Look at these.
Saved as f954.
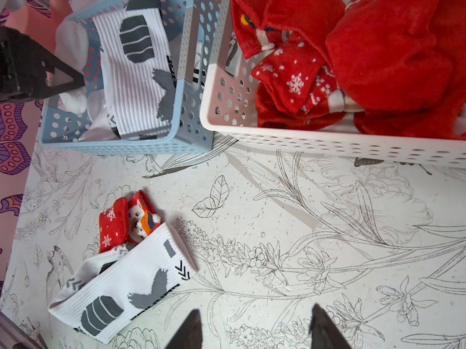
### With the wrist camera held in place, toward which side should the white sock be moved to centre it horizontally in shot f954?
right

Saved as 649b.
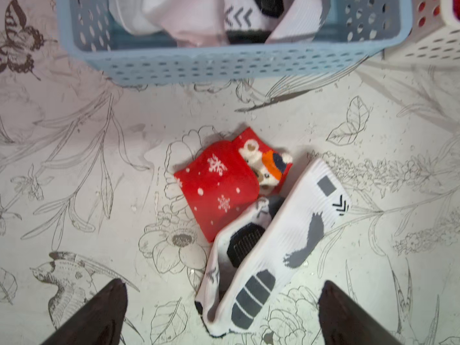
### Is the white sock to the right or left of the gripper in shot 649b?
right

